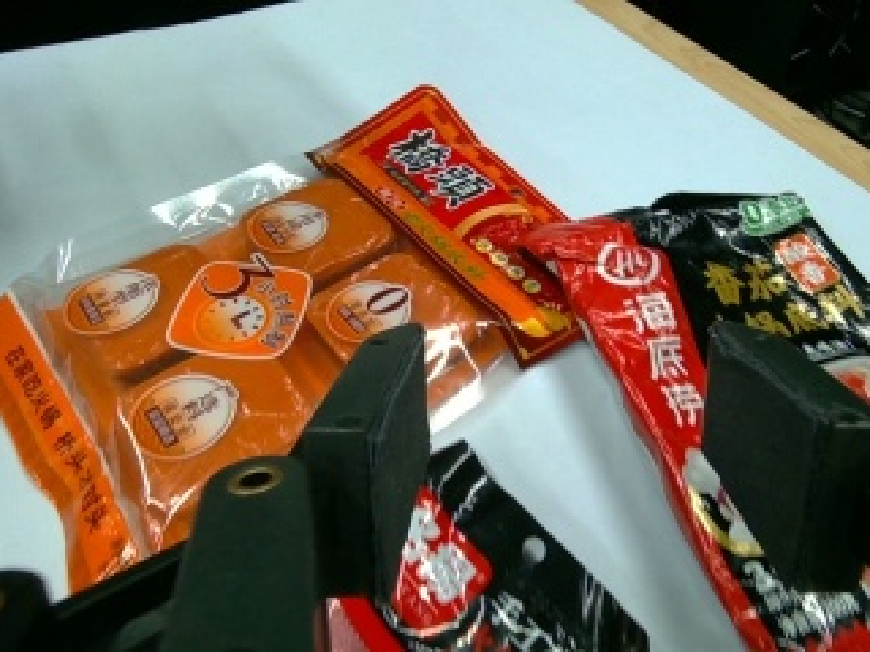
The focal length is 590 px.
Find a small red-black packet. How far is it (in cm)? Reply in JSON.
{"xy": [485, 571], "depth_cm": 19.9}
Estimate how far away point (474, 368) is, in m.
0.253
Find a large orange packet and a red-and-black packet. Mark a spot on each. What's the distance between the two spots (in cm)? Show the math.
Large orange packet: pixel (216, 338), depth ≈ 23.5 cm
Red-and-black packet: pixel (759, 302), depth ≈ 27.1 cm
Difference across the image ≈ 23.2 cm
Depth difference = 27.1 - 23.5 = 3.6 cm
Distance = √(difference across the image² + depth difference²) = √(23.2² + 3.6²) = 23.5 cm
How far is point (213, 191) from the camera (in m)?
0.298
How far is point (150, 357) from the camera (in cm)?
22.8
